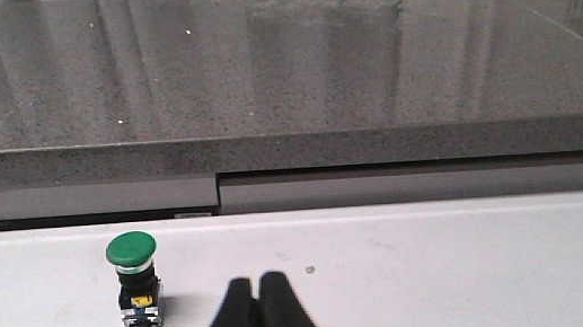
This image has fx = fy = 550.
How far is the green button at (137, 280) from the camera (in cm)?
44.0
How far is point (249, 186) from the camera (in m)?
0.586
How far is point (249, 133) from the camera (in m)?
0.542
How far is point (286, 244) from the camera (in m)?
0.546
